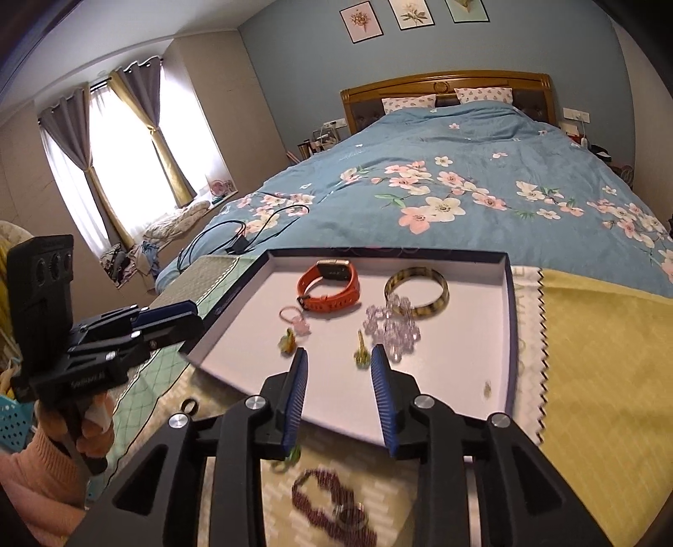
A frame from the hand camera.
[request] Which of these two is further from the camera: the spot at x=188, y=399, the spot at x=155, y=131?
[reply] the spot at x=155, y=131
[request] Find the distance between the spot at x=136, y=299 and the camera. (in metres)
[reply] 1.614 m
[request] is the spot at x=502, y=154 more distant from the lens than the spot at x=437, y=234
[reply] yes
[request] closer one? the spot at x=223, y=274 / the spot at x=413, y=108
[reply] the spot at x=223, y=274
